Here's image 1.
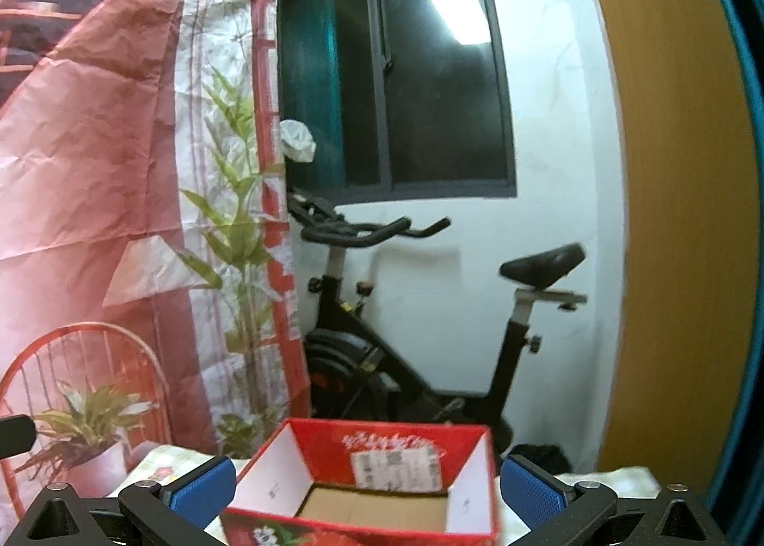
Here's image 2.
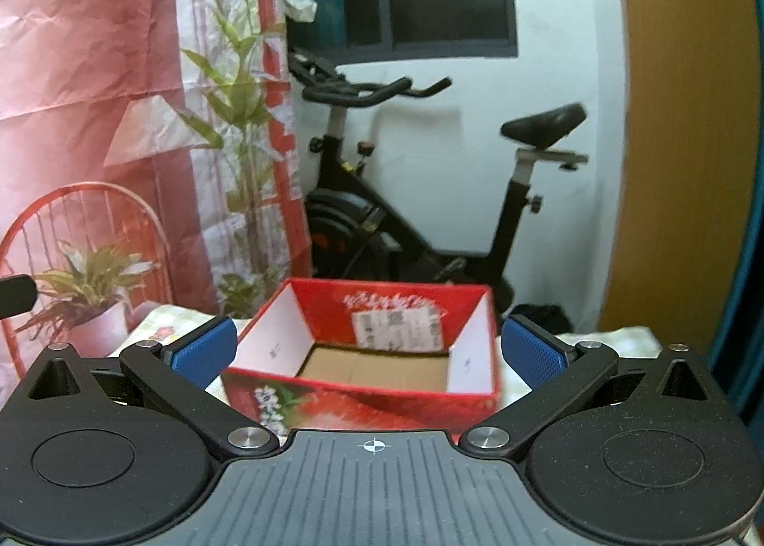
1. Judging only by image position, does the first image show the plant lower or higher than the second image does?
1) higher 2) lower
2
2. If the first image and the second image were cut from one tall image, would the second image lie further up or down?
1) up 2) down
2
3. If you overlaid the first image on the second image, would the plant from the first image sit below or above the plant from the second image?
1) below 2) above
1
